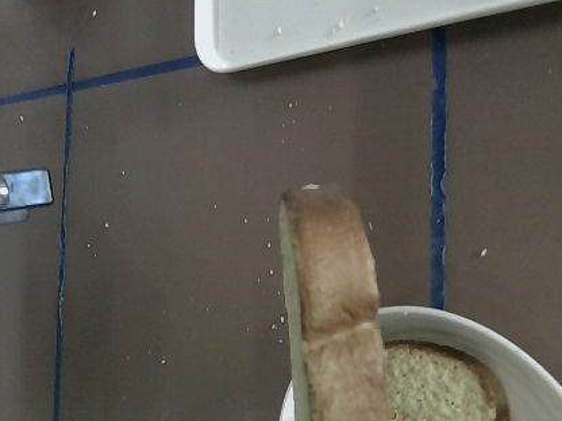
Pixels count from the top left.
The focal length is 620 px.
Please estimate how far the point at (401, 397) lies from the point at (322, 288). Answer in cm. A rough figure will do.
~24 cm
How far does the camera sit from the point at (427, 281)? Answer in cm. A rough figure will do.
~37 cm
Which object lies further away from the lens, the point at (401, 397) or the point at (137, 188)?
the point at (137, 188)
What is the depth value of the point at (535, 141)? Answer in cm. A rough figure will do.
~33 cm
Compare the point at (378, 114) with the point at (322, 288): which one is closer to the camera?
the point at (322, 288)
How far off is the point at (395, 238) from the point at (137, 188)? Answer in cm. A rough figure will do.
~26 cm
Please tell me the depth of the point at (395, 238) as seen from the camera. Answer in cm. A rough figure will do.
~38 cm
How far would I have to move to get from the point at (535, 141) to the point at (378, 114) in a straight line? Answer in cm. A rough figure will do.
~10 cm
